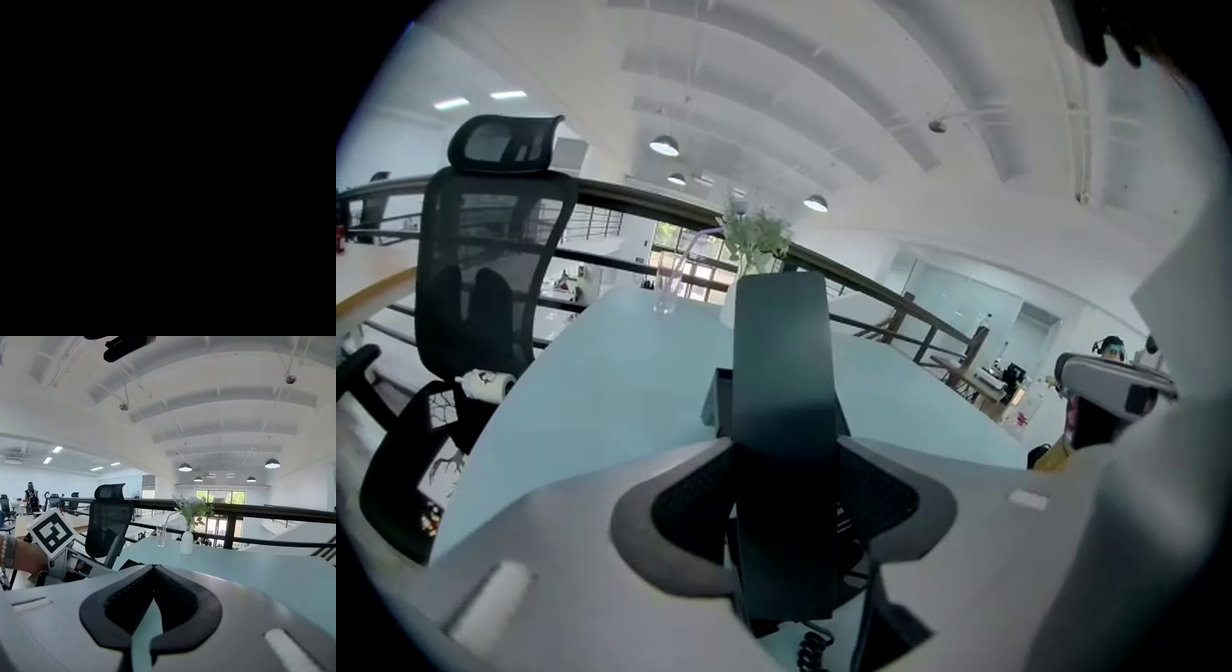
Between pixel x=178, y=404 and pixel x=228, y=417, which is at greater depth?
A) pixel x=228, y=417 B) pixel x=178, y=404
A) pixel x=228, y=417
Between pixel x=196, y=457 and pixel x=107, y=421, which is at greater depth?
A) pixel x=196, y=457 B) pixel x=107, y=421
A) pixel x=196, y=457
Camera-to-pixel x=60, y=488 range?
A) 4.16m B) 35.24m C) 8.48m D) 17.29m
A) 4.16m
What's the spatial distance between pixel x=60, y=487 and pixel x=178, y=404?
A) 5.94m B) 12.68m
A) 5.94m
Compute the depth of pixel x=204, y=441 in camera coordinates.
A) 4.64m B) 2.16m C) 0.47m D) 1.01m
A) 4.64m
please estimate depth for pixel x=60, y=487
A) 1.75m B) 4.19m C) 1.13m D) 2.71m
B) 4.19m
